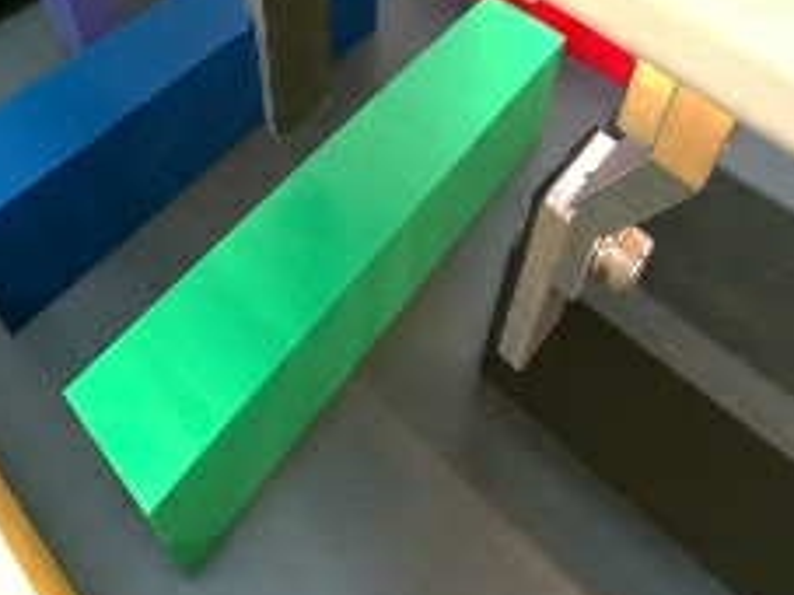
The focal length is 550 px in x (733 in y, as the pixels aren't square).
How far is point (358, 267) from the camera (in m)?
0.16
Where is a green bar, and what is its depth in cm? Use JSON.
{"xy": [208, 390], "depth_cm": 14.1}
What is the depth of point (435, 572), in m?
0.16
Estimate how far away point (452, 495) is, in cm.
16.9
